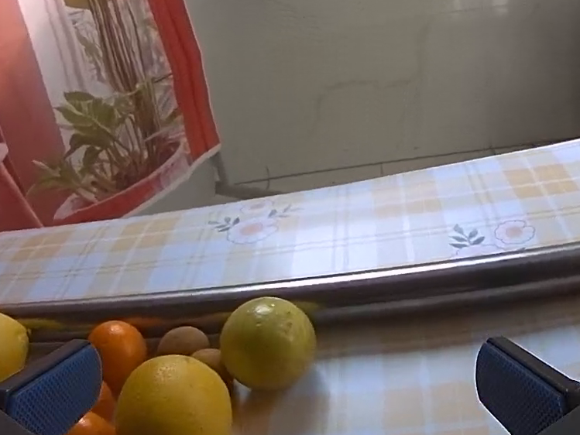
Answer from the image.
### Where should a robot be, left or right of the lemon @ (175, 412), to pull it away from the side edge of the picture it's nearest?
Right.

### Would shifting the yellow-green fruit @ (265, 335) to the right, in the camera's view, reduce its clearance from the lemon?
No.

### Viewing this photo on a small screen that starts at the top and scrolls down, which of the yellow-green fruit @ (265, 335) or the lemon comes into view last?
The lemon.

